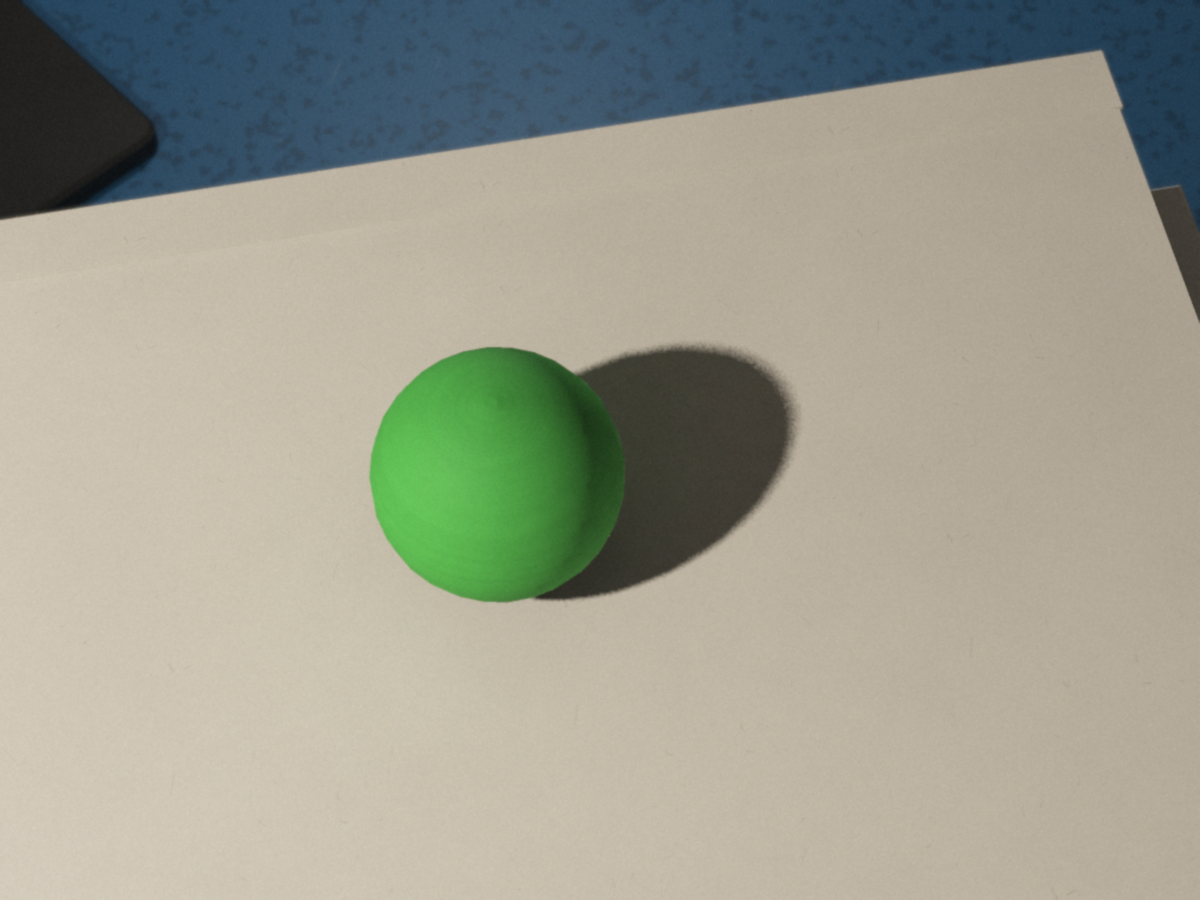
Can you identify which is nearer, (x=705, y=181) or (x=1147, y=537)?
(x=1147, y=537)

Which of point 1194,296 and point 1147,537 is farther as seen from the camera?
point 1194,296

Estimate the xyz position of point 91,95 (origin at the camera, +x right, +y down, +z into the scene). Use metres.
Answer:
(-0.201, -0.140, 1.070)

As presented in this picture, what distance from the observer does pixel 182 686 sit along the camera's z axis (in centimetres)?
42.6

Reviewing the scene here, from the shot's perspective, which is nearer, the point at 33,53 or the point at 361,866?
the point at 361,866

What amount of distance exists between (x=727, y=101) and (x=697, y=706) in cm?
67.8

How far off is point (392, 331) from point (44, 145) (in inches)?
24.72

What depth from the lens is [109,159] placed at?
1051 mm

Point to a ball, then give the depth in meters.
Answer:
[497,474], 0.403 meters

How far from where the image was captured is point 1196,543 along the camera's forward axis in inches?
17.17

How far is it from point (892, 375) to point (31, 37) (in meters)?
0.706

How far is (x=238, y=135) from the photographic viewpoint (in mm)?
1072

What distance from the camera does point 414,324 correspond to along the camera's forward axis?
1.522 ft

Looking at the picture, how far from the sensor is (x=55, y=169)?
1.049m

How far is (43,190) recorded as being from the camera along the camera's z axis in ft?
3.425

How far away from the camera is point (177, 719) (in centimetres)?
42.3

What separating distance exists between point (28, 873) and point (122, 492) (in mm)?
68

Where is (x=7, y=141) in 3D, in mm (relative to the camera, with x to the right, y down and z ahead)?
(-231, -120, 1058)
